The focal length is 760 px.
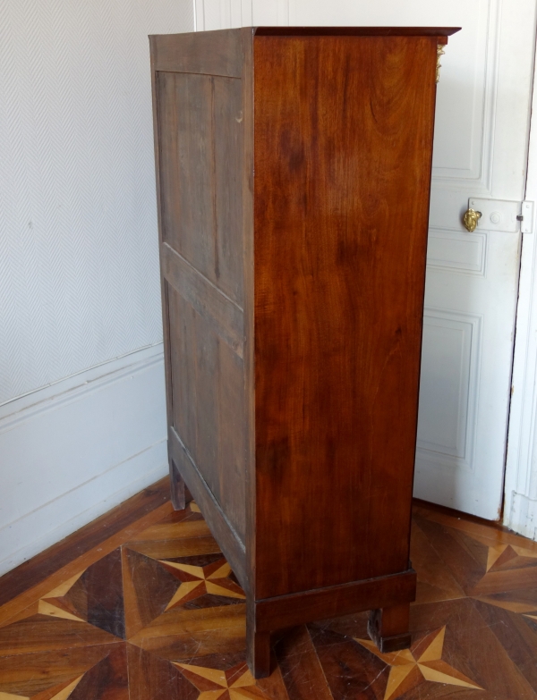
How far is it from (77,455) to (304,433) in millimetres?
1102

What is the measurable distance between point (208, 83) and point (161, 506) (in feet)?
4.94

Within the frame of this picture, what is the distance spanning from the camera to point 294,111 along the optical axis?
1474 millimetres

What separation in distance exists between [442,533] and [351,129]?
1.49 m

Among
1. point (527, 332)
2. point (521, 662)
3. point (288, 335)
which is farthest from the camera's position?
point (527, 332)

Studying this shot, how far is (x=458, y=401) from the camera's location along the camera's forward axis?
2.51 metres

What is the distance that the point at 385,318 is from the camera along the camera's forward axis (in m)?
1.69

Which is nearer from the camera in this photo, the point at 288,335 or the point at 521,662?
the point at 288,335

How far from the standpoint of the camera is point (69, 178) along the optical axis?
2326 mm

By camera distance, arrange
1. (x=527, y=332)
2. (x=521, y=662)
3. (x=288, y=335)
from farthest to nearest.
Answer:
(x=527, y=332) → (x=521, y=662) → (x=288, y=335)

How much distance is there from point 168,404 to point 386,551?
0.95 m

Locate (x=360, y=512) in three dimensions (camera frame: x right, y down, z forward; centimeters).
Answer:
(22, 39, 182)

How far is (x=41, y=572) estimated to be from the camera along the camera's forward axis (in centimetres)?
232

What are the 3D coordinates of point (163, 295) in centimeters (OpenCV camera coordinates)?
(-34, -18, 244)

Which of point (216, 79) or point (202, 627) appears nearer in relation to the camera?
point (216, 79)

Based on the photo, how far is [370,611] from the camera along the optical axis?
1.99m

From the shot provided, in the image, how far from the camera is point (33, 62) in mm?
2152

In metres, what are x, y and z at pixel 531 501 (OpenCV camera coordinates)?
(0.85, 0.49, 2.44)

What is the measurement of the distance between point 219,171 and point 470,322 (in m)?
1.08

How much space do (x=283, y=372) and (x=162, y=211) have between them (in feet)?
3.00

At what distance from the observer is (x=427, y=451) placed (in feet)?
8.61

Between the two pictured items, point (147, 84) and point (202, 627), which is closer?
point (202, 627)

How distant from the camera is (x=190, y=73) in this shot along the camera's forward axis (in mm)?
1883
